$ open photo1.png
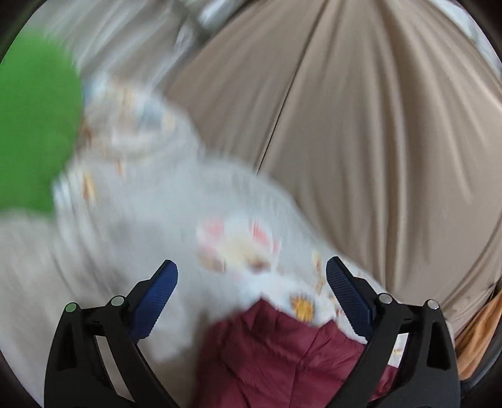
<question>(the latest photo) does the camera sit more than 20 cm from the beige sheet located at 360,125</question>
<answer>Yes.</answer>
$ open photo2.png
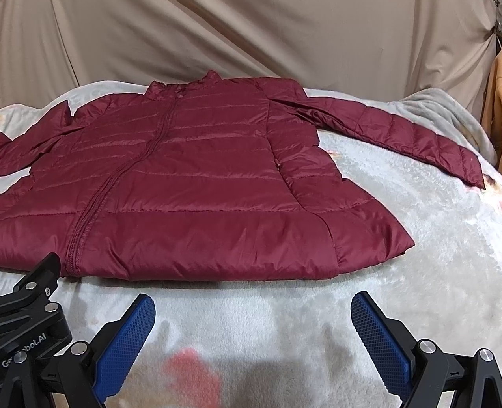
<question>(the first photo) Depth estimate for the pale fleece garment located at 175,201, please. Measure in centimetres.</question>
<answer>Looks like 39.1 cm.</answer>
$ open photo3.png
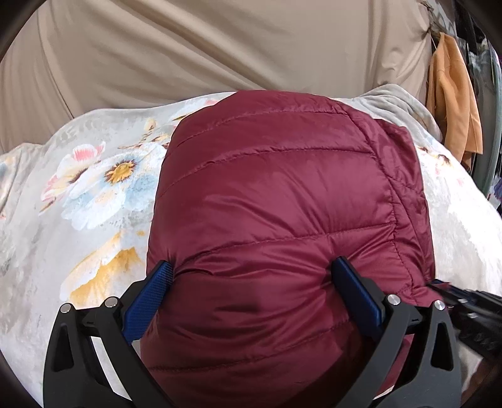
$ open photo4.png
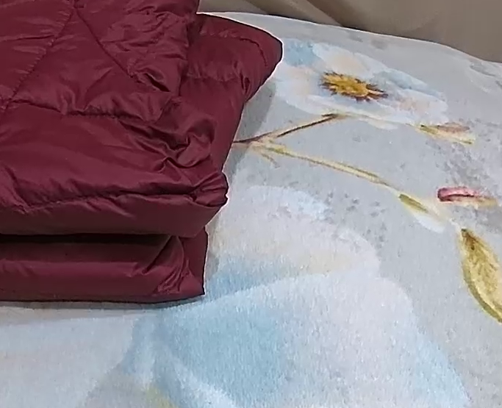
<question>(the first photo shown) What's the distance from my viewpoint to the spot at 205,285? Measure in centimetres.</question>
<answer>28.1 cm or so.</answer>
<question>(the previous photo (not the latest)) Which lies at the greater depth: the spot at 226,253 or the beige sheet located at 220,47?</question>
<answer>The beige sheet located at 220,47 sits farther back.</answer>
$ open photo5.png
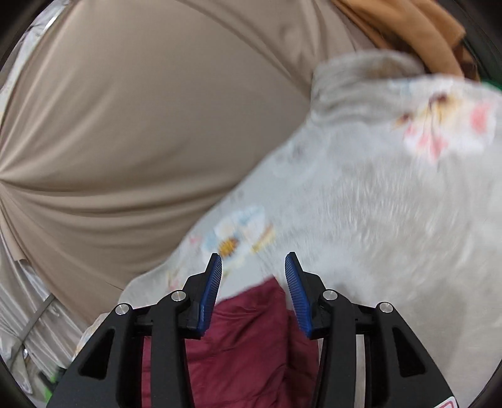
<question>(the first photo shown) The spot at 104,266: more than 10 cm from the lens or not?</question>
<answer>Yes.</answer>
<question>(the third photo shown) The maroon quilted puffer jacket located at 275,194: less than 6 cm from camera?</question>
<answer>No.</answer>
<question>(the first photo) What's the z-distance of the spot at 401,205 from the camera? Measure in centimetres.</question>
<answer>Approximately 40.9 cm.</answer>
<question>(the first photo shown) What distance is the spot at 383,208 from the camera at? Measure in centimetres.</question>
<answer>43.9 cm, roughly.</answer>
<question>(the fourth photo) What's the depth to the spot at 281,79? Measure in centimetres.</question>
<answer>The camera is 37.1 cm from the spot at 281,79.</answer>
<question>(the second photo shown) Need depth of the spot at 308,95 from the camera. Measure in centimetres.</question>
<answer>I'd say 64.2 cm.</answer>
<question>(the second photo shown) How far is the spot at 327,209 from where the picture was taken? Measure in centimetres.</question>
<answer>It's roughly 23.6 cm from the lens.</answer>
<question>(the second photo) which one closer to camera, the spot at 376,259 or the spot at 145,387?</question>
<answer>The spot at 145,387.</answer>
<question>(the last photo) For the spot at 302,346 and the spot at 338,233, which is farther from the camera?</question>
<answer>That's the spot at 338,233.</answer>
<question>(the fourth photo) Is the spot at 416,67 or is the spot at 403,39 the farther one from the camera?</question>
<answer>That's the spot at 403,39.</answer>
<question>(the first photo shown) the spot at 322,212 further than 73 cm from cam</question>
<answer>No.</answer>
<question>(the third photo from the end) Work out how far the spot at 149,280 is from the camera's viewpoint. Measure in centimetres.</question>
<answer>7.8 cm from the camera.</answer>
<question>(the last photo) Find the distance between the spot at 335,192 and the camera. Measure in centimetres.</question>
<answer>I'd say 27.8 cm.</answer>
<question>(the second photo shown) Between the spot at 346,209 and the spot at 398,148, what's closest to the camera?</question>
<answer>The spot at 346,209, I think.</answer>
